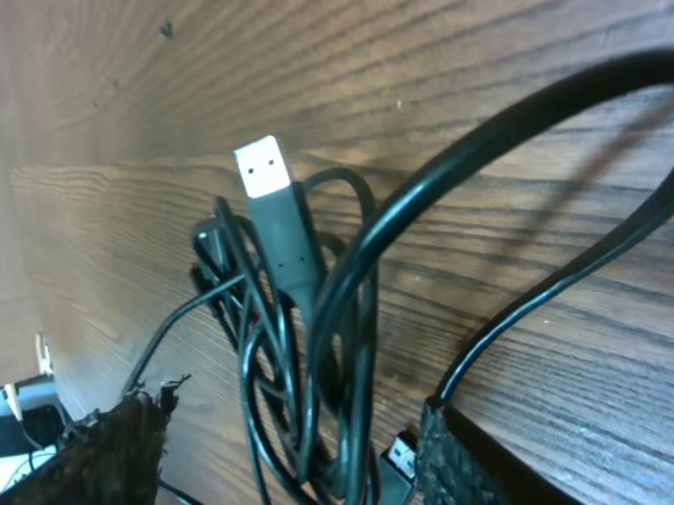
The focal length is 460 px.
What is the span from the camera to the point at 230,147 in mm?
219

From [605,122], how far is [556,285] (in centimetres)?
4.1

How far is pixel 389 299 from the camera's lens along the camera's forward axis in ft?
0.548

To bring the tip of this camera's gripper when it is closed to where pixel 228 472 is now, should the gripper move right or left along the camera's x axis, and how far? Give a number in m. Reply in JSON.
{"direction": "left", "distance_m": 0.066}

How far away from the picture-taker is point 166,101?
0.257 meters

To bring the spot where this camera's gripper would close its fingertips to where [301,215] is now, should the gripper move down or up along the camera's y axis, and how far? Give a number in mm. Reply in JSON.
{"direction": "up", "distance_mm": 44}

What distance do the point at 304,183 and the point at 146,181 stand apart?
0.572 feet

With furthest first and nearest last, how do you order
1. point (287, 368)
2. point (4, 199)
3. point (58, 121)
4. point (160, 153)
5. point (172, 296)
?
point (4, 199) > point (58, 121) > point (172, 296) > point (160, 153) > point (287, 368)

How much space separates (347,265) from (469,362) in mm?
80

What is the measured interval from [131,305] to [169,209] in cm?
13.8

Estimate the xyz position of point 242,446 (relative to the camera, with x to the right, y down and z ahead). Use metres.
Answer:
(-0.059, 0.121, 0.279)

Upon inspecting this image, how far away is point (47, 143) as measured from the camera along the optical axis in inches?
18.92

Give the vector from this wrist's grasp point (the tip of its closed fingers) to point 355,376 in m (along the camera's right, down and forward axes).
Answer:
(0.013, -0.004, 0.016)

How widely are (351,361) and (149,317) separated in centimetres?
28.7

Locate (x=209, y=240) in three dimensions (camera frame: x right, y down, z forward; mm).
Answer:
(-65, -6, 228)

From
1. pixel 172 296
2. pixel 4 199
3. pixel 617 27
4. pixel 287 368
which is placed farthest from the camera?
pixel 4 199

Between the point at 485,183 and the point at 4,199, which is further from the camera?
the point at 4,199

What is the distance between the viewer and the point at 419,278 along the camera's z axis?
0.156 metres

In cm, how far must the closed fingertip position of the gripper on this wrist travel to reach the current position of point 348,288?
3.1

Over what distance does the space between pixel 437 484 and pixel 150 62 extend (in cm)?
26.6

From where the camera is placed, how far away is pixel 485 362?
0.145 m

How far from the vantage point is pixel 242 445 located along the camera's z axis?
0.279 metres

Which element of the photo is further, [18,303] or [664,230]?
[18,303]

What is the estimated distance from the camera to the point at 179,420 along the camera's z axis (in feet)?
1.158

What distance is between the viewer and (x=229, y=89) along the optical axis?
0.209 metres

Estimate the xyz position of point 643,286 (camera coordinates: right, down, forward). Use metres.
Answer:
(0.070, 0.008, 0.111)
